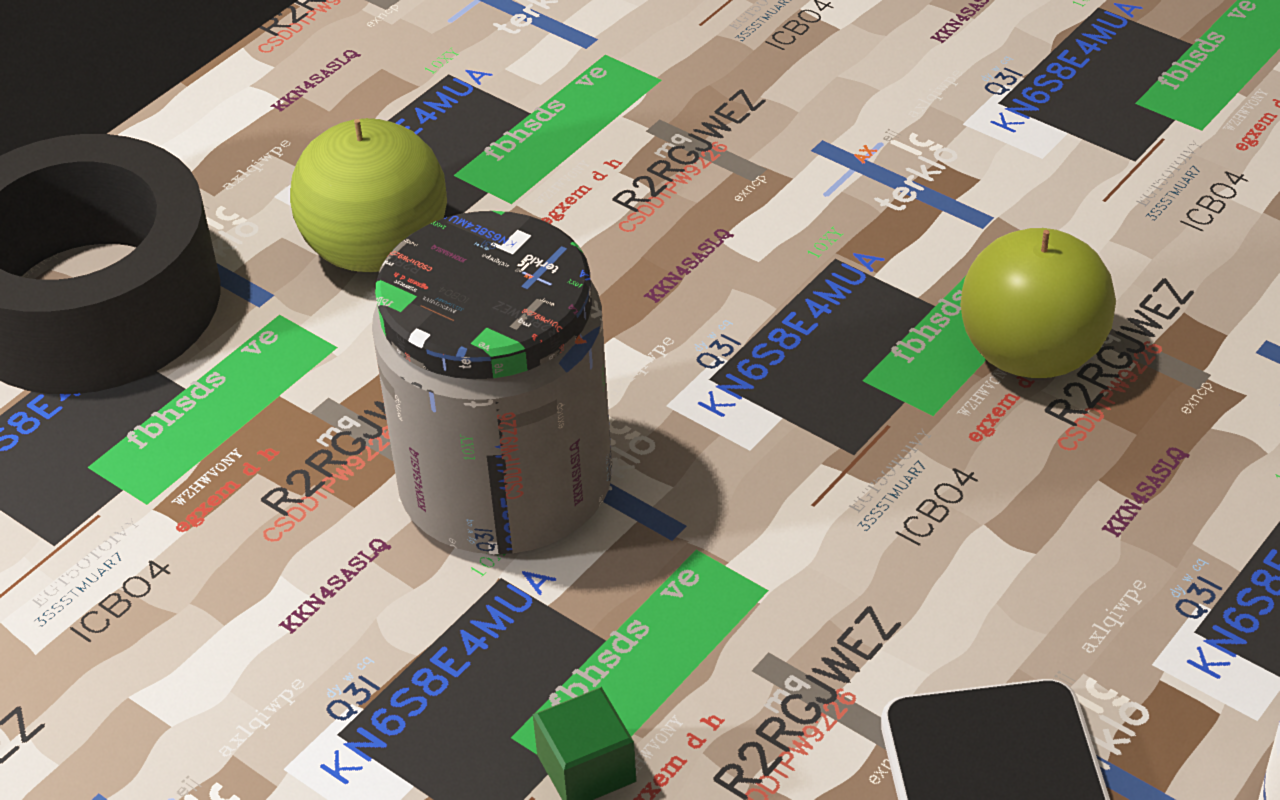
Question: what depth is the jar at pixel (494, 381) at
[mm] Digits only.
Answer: 836

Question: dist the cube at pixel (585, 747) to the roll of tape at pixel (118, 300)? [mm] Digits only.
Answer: 290

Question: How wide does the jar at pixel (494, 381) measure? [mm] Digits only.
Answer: 84

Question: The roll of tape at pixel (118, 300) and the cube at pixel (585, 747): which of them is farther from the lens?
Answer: roll of tape

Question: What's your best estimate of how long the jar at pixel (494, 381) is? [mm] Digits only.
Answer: 132

